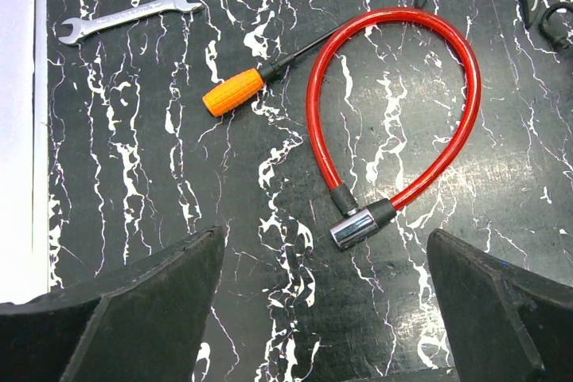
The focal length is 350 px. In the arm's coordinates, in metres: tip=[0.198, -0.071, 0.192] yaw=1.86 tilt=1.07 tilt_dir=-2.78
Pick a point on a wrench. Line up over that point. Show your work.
Wrench: at (83, 27)
Going straight down, the gripper lands at: (350, 248)
Error right in the picture ≈ -0.313 m
Error up in the picture ≈ 0.260 m
Picture right, in the arm's axes = (cos(yaw), sin(yaw)) = (cos(1.86), sin(1.86)) = (-0.285, 0.958)
Picture up, in the arm's axes = (-sin(yaw), cos(yaw)) = (-0.958, -0.285)
Move = error right × picture right + error up × picture up = -0.313 × (-0.285, 0.958) + 0.260 × (-0.958, -0.285) = (-0.160, -0.374) m
Target = tip + move = (0.198, -0.071) + (-0.160, -0.374) = (0.038, -0.445) m
Length of the move = √((-0.160)² + (-0.374)²) = 0.407 m
Lined up already (within 0.02 m)? 0.407 ≥ 0.02, so no
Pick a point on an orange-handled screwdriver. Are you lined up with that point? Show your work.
Orange-handled screwdriver: at (240, 87)
Going straight down, the gripper lands at: (350, 248)
Error right in the picture ≈ -0.107 m
Error up in the picture ≈ 0.159 m
Picture right, in the arm's axes = (cos(yaw), sin(yaw)) = (cos(1.86), sin(1.86)) = (-0.285, 0.958)
Picture up, in the arm's axes = (-sin(yaw), cos(yaw)) = (-0.958, -0.285)
Move = error right × picture right + error up × picture up = -0.107 × (-0.285, 0.958) + 0.159 × (-0.958, -0.285) = (-0.122, -0.148) m
Target = tip + move = (0.198, -0.071) + (-0.122, -0.148) = (0.076, -0.219) m
Length of the move = √((-0.122)² + (-0.148)²) = 0.192 m
Lined up (within 0.02 m)? 0.192 ≥ 0.02, so no
